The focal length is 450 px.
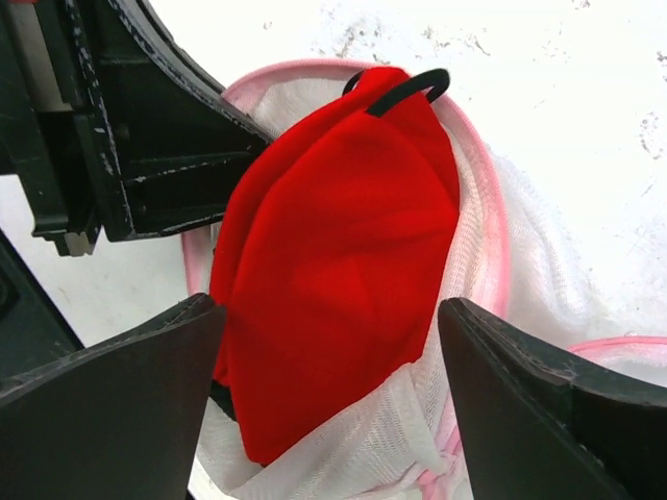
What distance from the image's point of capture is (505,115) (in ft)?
0.792

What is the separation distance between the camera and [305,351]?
16.0 cm

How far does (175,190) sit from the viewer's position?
171 mm

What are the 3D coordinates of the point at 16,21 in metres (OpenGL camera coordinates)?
(-0.085, 0.061, -0.120)

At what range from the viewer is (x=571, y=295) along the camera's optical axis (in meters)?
0.210

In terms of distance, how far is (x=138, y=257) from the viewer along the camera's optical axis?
297mm

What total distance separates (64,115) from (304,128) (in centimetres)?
7.5

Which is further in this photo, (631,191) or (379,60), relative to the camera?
(379,60)

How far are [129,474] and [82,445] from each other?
2.1 cm

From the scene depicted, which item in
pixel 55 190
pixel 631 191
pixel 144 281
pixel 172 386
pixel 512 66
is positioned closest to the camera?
pixel 172 386

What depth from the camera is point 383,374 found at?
0.171 meters

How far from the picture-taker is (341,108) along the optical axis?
0.490ft

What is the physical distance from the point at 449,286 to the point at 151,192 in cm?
11.7

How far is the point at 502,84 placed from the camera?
24.5 centimetres

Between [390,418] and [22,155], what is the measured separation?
14.6 cm

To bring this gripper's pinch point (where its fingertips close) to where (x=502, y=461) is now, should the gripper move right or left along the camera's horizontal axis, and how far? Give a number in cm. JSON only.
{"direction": "right", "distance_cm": 3.8}

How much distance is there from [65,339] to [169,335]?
24.3 centimetres

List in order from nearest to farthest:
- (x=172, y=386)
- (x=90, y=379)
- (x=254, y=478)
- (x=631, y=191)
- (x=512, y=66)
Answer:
1. (x=90, y=379)
2. (x=172, y=386)
3. (x=254, y=478)
4. (x=631, y=191)
5. (x=512, y=66)

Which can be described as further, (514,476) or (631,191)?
(631,191)

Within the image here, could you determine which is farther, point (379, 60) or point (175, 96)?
point (379, 60)

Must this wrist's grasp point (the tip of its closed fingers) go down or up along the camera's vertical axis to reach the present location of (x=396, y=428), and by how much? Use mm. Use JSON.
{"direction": "down", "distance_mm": 45}

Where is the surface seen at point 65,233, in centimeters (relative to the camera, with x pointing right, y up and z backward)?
(-8.6, 0.5, -14.4)

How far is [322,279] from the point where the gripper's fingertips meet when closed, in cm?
1.1

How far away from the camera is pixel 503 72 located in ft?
0.808

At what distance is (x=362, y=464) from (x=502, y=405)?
8.3cm

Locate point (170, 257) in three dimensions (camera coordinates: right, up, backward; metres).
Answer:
(-0.104, -0.005, -0.289)

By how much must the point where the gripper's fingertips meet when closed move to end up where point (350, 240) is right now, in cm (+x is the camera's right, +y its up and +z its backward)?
(0.8, 2.2, -0.9)
